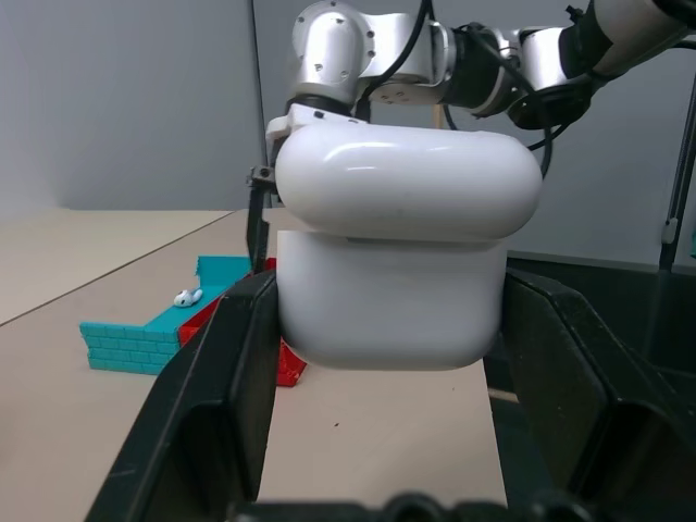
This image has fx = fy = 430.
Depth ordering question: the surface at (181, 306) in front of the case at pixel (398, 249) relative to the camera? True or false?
False.

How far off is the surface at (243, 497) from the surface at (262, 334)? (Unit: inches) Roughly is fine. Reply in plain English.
Straight-line distance, the surface at (262, 334) to the surface at (243, 497): 1 in.

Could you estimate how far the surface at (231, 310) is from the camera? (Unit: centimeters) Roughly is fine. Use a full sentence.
The surface at (231, 310) sits 8 cm from the camera.

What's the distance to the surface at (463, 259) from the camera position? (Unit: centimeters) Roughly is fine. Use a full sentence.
The surface at (463, 259) has a depth from the camera of 8 cm.

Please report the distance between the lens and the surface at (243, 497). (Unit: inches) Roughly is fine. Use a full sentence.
The range from the camera to the surface at (243, 497) is 3 in.

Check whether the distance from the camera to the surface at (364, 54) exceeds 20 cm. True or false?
True.

